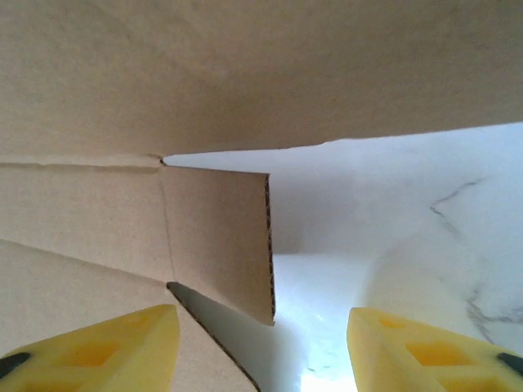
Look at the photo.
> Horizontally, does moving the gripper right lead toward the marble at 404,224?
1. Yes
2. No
1
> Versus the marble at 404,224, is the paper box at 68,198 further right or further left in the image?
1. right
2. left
2
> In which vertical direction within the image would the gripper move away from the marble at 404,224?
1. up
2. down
2
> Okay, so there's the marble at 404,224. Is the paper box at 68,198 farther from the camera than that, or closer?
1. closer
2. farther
2
